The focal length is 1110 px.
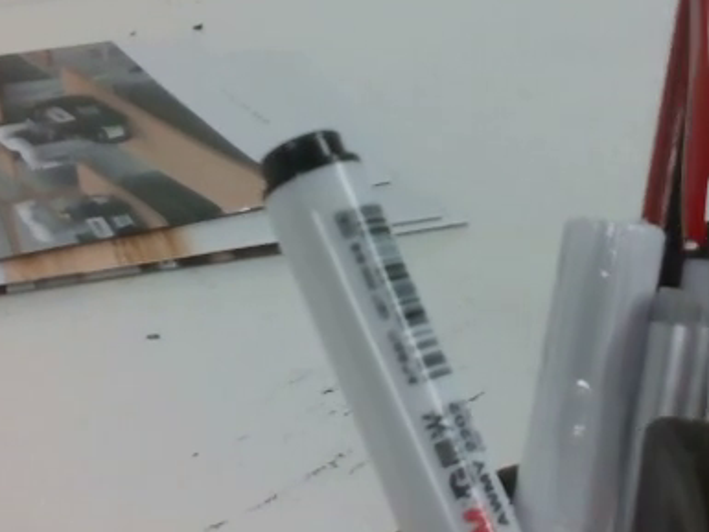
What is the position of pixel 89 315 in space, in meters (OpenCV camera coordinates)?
(-0.099, 0.019, 0.415)

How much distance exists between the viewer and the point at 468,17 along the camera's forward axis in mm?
801

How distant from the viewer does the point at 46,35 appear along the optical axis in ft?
2.32

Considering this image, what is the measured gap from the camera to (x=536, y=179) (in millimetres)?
549

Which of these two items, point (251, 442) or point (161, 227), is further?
point (161, 227)

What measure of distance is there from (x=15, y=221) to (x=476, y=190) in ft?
0.69

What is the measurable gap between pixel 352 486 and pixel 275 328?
93 mm

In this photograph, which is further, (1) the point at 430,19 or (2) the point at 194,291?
(1) the point at 430,19

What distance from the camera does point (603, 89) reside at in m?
0.68

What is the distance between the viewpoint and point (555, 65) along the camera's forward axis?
71.2cm

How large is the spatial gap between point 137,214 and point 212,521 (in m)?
0.20

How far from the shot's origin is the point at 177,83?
2.110 feet

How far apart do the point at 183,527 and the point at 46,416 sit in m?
0.07

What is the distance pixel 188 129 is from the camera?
581 mm

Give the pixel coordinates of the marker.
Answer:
(400, 422)

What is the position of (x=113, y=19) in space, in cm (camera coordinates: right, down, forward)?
(-16.1, -16.5, 74.7)

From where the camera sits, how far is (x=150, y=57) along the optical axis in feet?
2.23

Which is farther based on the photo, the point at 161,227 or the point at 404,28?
the point at 404,28
